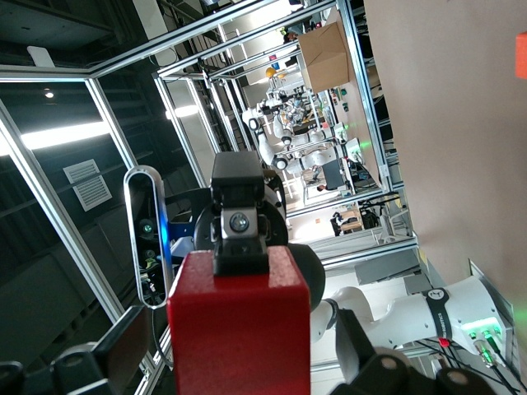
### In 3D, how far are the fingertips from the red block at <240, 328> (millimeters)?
58mm, roughly.

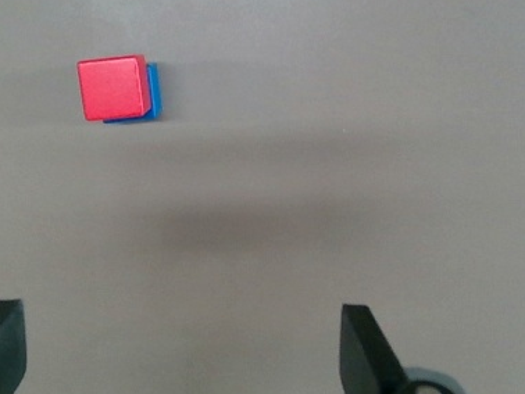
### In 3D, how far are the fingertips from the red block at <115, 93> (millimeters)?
294mm, roughly.

